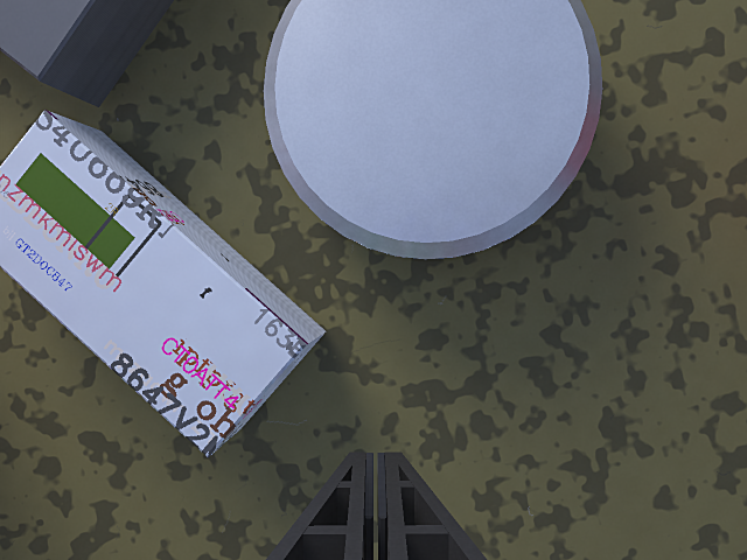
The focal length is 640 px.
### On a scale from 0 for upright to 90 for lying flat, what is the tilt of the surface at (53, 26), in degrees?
90

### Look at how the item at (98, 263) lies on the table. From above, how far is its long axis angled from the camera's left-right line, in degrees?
41

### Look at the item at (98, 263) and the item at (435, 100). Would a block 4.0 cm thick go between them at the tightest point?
no

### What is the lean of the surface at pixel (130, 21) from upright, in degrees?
0

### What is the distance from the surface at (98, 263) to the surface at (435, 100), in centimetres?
9.8

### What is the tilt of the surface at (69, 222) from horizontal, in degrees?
0

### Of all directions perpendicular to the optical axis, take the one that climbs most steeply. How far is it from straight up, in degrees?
84

